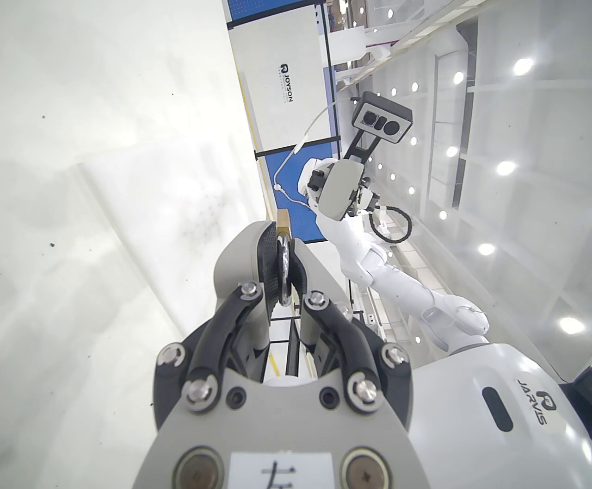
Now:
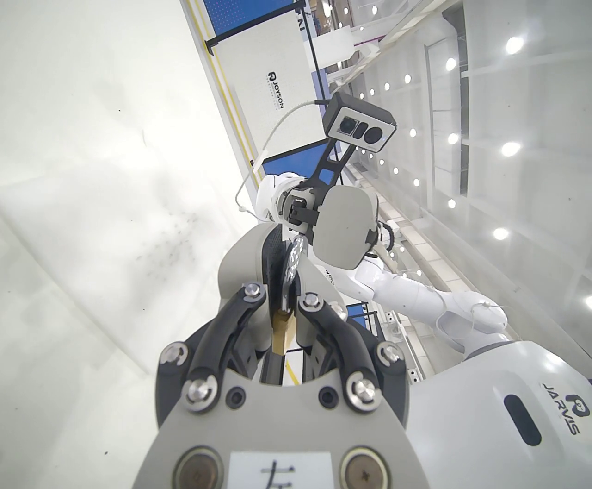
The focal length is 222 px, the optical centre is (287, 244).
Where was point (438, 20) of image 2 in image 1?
[452, 32]
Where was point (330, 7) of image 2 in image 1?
[346, 5]
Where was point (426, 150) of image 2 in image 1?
[424, 160]
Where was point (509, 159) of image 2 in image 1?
[503, 178]
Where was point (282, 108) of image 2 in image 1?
[291, 102]
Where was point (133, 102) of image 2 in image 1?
[183, 86]
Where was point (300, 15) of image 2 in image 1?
[318, 9]
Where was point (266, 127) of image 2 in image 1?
[273, 118]
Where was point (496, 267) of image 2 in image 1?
[477, 280]
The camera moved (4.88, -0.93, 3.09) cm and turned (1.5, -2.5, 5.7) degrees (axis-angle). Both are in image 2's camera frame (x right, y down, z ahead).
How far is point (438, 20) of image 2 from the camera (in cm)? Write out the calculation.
Same point in image 1: (452, 32)
Lens distortion: too large to triangulate
Depth by eye ≈ 436.7 cm
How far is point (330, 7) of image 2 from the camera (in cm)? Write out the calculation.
Same point in image 1: (346, 5)
Lens distortion: too large to triangulate
Depth by eye ≈ 537.2 cm
